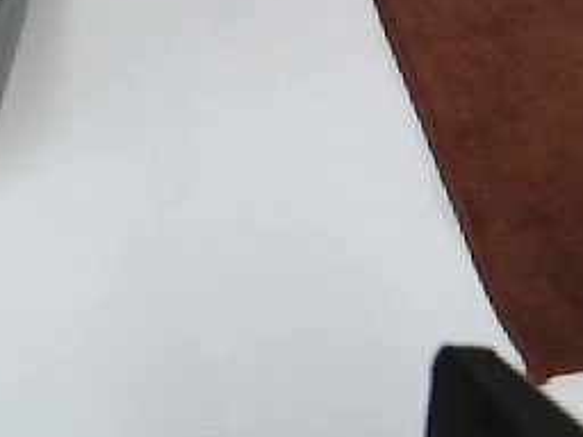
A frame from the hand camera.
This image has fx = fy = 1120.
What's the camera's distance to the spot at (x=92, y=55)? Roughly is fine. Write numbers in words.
Five hundred one millimetres
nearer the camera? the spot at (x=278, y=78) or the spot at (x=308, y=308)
The spot at (x=308, y=308)
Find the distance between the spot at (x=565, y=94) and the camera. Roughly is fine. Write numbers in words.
Four hundred eighty-four millimetres
